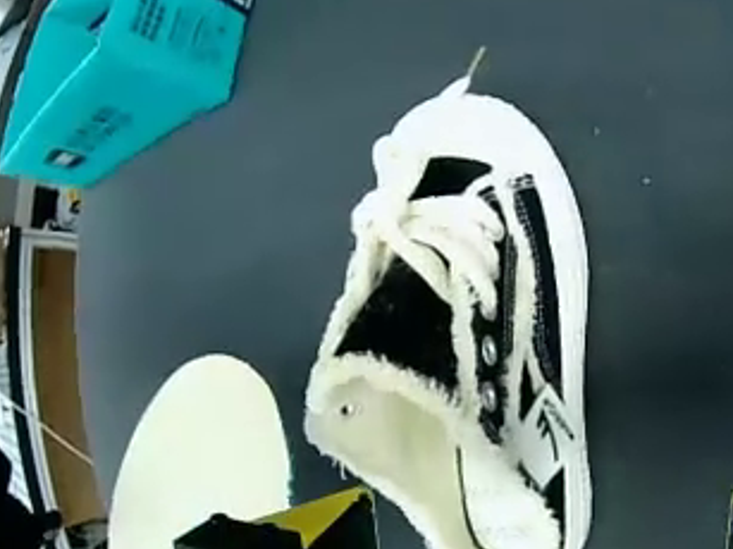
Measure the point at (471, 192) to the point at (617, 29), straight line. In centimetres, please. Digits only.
14.1

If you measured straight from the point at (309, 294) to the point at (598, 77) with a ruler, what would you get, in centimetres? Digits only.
22.7

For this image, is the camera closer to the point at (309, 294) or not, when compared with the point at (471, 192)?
No.

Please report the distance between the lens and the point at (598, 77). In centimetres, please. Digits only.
24.1

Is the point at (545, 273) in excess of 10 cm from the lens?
Yes.

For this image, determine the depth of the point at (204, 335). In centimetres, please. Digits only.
41.5

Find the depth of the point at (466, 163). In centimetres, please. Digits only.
22.0

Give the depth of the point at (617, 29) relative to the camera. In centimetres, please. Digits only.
23.7

